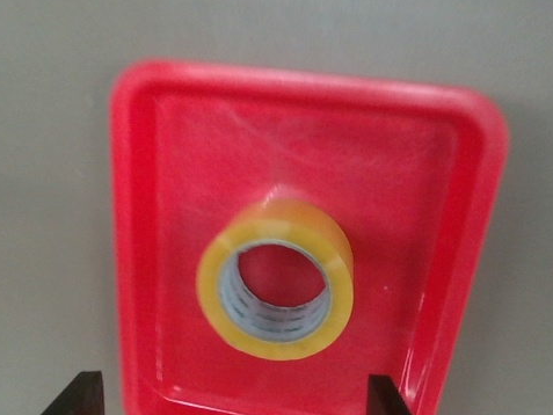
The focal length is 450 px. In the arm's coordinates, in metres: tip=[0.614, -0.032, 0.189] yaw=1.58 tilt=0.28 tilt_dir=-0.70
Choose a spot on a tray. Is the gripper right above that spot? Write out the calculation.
Tray: pixel (463, 277)
Spot straight below the gripper: (290, 243)
Offset right in the picture ≈ 0.119 m
Offset up in the picture ≈ -0.028 m
Picture right, in the arm's axes = (cos(yaw), sin(yaw)) = (cos(1.58), sin(1.58)) = (-0.009, 1.000)
Picture up, in the arm's axes = (-sin(yaw), cos(yaw)) = (-1.000, -0.009)
Move = offset right · picture right + offset up · picture up = 0.119 · (-0.009, 1.000) + (-0.028) · (-1.000, -0.009) = (0.027, 0.119) m
Goal = tip + move = (0.614, -0.032) + (0.027, 0.119) = (0.641, 0.087) m
Distance to move = √(0.027² + 0.119²) = 0.122 m
Lined up (within 0.02 m)? 0.122 ≥ 0.02, so no
